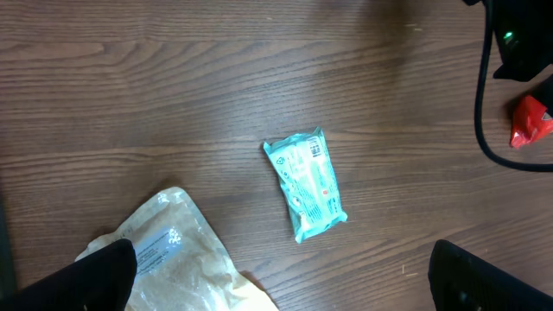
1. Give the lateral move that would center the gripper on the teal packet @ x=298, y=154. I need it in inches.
1.0 inches to the right
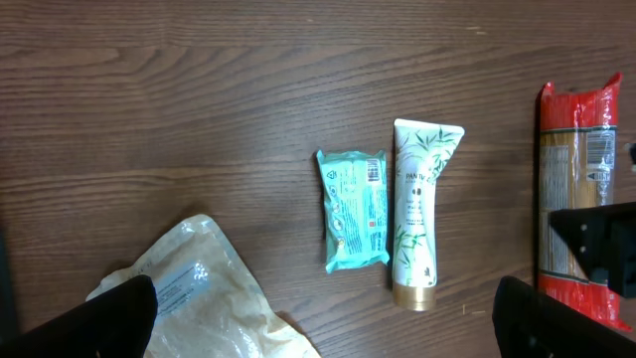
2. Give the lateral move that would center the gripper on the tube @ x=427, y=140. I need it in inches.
4.7 inches to the right
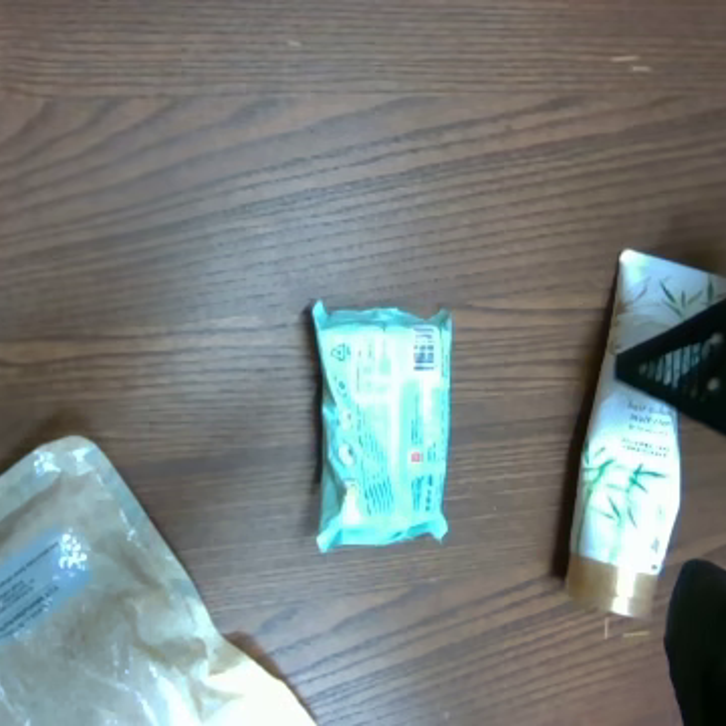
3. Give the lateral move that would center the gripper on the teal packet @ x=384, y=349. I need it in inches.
1.5 inches to the right
